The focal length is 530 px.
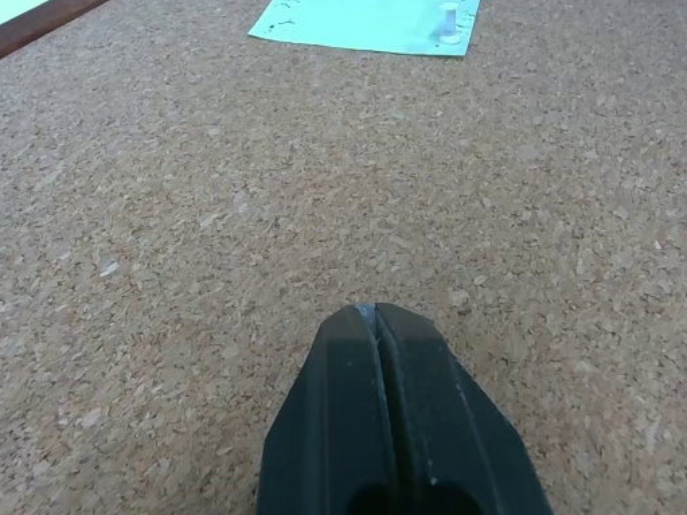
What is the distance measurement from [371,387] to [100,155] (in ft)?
0.36

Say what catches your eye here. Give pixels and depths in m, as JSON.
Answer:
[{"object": "cork board", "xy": [164, 217], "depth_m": 0.128}, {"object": "green note", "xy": [366, 16], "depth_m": 0.193}, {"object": "white pushpin", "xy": [449, 27], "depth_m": 0.185}]

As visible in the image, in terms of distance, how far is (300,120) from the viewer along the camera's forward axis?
15.2 cm

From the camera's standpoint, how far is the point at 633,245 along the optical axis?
11.9 centimetres

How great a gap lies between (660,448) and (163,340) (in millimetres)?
92

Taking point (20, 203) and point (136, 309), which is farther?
point (20, 203)

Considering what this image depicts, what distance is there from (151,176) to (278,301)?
0.06 metres

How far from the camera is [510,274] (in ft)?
0.37

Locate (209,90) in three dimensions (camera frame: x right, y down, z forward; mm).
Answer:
(-41, -51, 164)

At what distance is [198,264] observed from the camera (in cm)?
11.8

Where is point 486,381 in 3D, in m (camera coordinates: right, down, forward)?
(0.026, 0.023, 0.098)

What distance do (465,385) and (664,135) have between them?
0.359ft

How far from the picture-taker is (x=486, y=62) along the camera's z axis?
0.17 meters

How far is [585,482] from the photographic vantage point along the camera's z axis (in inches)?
3.39

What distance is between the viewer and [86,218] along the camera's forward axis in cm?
12.8

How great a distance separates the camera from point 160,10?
0.20m

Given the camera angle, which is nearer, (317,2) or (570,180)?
(570,180)

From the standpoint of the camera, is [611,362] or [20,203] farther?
[20,203]
